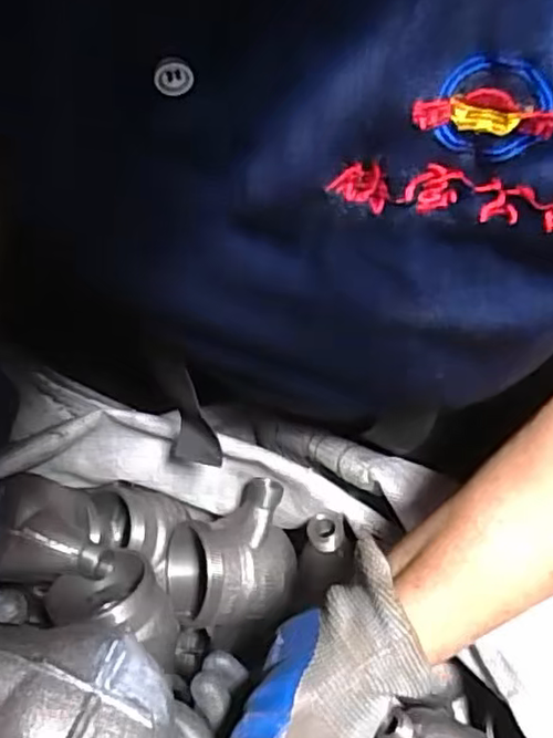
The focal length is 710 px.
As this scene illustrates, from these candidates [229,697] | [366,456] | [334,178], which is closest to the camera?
[334,178]

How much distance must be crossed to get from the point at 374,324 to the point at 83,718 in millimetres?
189

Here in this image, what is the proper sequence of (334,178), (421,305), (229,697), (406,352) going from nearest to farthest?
(334,178)
(421,305)
(406,352)
(229,697)

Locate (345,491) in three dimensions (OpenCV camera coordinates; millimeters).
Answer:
(48, 87, 499)

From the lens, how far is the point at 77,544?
48.9 centimetres

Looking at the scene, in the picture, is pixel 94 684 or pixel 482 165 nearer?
pixel 482 165

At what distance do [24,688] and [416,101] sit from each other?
25.0cm

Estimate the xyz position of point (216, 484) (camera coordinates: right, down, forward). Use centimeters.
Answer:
(-4.8, 9.2, 55.6)

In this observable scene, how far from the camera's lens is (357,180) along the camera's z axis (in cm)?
20.6

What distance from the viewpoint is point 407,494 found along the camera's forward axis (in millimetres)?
481

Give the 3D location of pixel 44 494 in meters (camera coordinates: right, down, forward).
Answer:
(-0.174, 0.094, 0.520)

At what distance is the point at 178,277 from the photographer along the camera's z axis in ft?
0.93

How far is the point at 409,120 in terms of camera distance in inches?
7.24

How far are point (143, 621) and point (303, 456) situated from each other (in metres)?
0.17

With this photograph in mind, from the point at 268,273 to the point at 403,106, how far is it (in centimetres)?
8.9

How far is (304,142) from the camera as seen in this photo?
0.688ft

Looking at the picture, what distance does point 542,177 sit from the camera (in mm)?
192

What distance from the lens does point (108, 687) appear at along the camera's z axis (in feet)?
0.92

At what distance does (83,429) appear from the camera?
0.52 meters

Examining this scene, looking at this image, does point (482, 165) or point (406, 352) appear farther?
point (406, 352)

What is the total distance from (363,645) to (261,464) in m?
0.23

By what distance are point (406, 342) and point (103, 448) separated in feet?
1.18

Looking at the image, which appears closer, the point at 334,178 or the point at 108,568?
the point at 334,178
